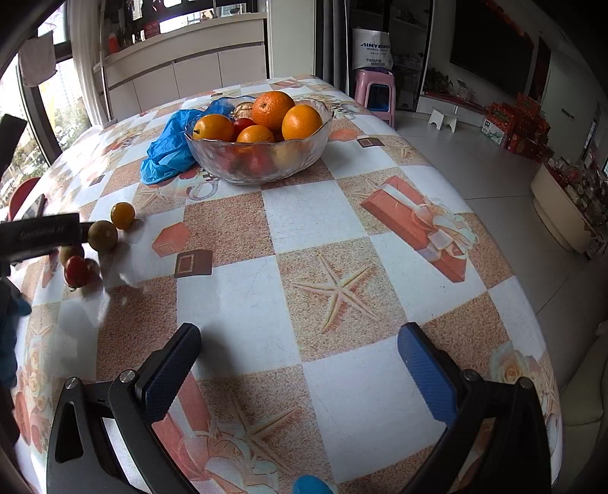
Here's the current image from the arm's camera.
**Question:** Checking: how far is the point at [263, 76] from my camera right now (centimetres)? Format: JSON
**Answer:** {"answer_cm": 113.5}

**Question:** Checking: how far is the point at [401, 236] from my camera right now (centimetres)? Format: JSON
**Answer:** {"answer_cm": 14.8}

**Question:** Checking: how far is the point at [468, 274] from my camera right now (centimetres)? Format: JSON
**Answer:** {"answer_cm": 12.7}

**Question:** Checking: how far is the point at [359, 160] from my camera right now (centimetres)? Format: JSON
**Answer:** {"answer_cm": 20.0}

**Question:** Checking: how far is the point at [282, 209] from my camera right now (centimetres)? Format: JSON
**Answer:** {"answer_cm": 16.6}

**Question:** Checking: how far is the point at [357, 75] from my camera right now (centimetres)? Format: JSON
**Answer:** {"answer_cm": 113.0}

